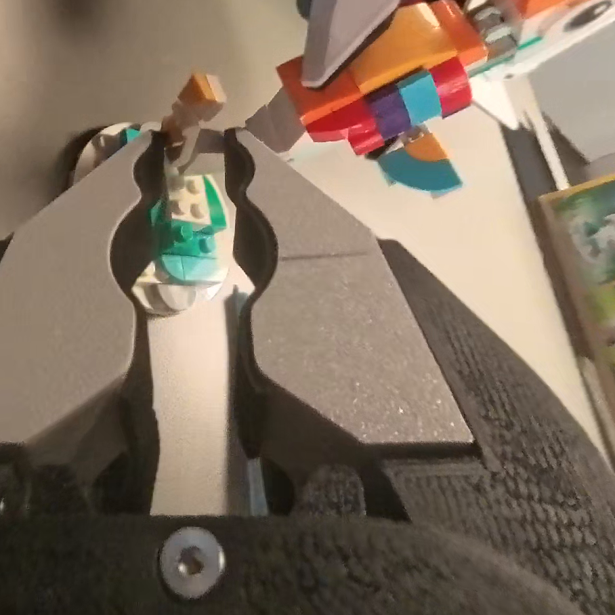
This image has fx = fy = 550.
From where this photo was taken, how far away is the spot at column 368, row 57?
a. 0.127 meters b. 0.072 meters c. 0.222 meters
a. 0.127 meters
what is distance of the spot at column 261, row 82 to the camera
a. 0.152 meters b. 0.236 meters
b. 0.236 meters
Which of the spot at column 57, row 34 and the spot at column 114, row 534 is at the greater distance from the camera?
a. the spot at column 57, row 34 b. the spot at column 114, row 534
a. the spot at column 57, row 34
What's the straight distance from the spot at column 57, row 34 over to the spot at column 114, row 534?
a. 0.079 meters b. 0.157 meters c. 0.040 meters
b. 0.157 meters
